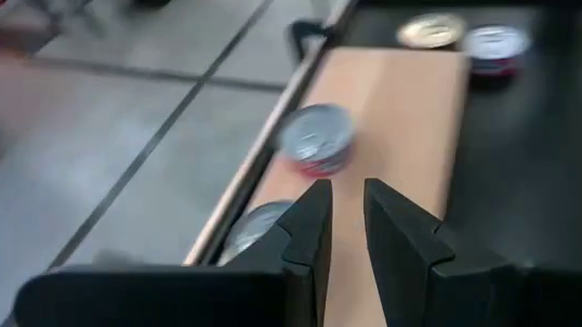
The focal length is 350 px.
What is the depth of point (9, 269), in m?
1.62
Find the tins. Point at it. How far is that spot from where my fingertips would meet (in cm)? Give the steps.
Where the fingertips would meet: at (351, 196), depth ~ 11.0 cm
Tins: at (317, 138), depth ~ 39.4 cm
Forward = object depth - fingertip depth = 39.4 - 11.0 = 28.4 cm
Right of the fingertips ~ -1.2 cm
Down from the fingertips ~ -1.6 cm
Straight-line distance = sqrt(forward**2 + right**2 + down**2) = sqrt(28.4**2 + (-1.2)**2 + (-1.6)**2) = 28.5 cm
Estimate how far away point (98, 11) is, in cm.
336.3
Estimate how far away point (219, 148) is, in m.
1.81
